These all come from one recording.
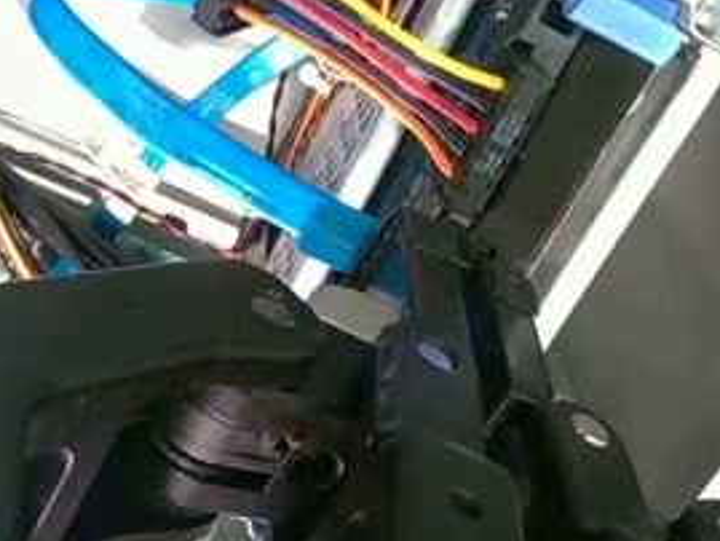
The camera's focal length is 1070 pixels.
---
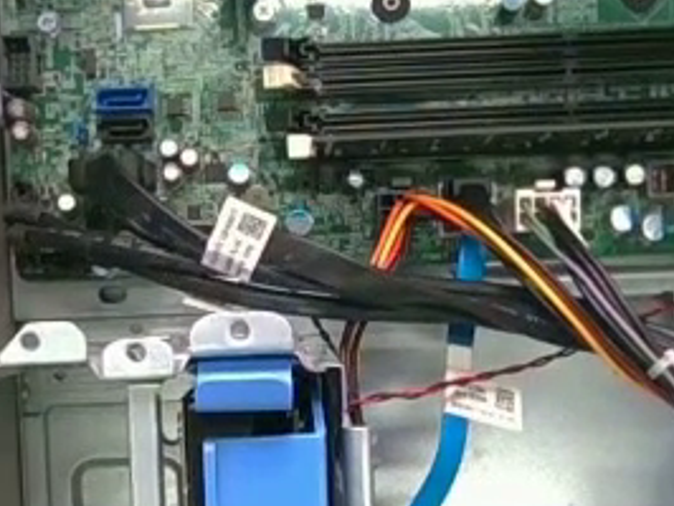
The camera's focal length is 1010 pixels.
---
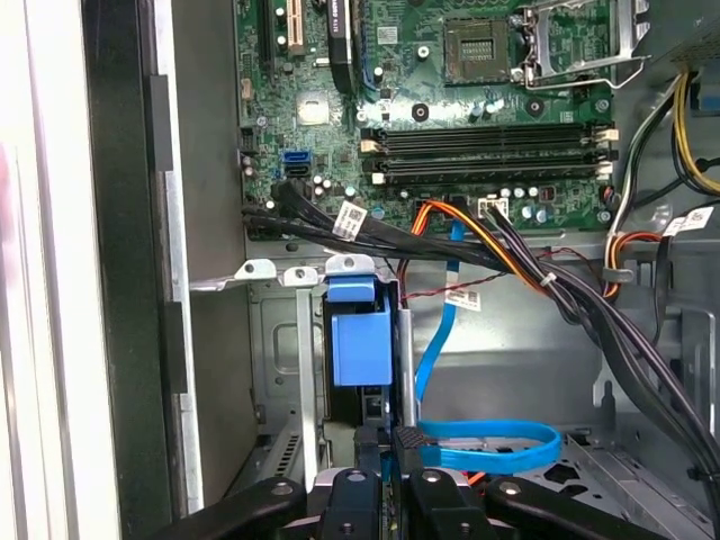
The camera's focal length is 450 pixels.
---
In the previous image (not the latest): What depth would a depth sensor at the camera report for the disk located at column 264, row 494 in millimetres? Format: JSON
{"estimate_mm": 170}

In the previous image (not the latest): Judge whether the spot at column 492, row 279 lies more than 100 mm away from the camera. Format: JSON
{"estimate": true}

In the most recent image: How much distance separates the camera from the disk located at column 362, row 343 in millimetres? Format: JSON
{"estimate_mm": 162}

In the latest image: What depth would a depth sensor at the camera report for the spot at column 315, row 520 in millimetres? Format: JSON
{"estimate_mm": 105}

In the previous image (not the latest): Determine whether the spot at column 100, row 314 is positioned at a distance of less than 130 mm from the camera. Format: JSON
{"estimate": false}

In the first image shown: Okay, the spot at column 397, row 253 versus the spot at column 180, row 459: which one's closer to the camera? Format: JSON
{"estimate": "spot at column 180, row 459"}

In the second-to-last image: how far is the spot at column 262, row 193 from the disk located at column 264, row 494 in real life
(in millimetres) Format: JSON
{"estimate_mm": 152}

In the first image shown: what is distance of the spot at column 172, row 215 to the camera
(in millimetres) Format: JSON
{"estimate_mm": 285}

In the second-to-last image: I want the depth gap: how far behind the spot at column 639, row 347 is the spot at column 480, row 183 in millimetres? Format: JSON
{"estimate_mm": 46}

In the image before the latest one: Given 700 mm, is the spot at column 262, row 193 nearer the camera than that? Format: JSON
{"estimate": true}

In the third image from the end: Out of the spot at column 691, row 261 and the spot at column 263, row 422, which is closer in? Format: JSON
{"estimate": "spot at column 263, row 422"}

